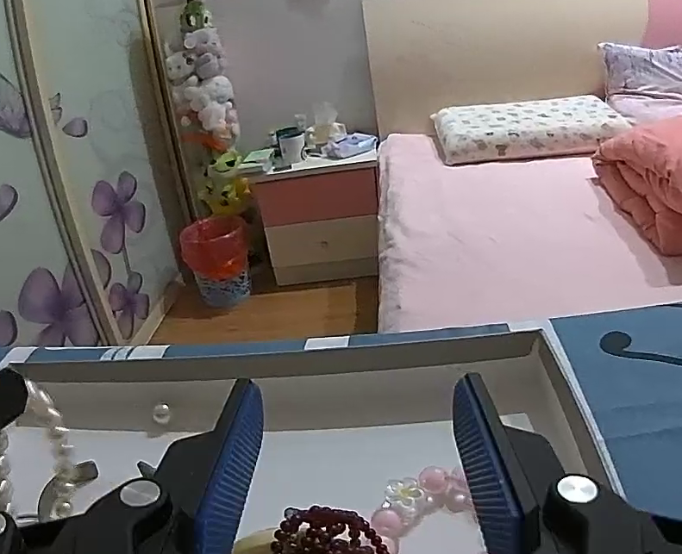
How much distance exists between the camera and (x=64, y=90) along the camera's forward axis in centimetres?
139.6

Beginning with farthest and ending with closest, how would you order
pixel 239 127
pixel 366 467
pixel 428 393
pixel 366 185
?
pixel 239 127 > pixel 366 185 > pixel 428 393 > pixel 366 467

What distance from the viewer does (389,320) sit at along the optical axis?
94.2 centimetres

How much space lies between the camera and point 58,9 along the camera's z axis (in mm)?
1331

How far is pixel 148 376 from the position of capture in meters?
0.287

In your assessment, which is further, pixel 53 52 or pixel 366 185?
pixel 366 185

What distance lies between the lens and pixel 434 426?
252 mm

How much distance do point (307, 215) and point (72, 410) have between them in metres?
1.639

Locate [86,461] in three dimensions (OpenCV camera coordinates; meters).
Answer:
(-0.132, 0.096, 0.243)

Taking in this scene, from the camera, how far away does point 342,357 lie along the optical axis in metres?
0.271

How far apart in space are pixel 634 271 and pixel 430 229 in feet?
1.587

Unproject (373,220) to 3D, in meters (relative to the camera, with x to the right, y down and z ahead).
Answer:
(0.116, -0.198, 1.878)

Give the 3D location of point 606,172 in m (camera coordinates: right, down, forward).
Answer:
(0.712, -0.276, 1.286)

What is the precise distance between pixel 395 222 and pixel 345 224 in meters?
0.602

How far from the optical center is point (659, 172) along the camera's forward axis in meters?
0.927

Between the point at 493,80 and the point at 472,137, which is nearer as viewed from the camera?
the point at 472,137

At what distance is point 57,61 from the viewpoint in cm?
134.6

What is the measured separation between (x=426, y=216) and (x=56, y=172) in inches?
40.98

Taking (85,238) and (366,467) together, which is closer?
(366,467)

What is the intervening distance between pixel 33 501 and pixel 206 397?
0.116 meters

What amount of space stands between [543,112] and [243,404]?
5.981ft

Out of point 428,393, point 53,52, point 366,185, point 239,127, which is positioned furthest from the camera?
point 239,127

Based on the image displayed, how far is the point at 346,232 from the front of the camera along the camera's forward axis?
1.908 metres
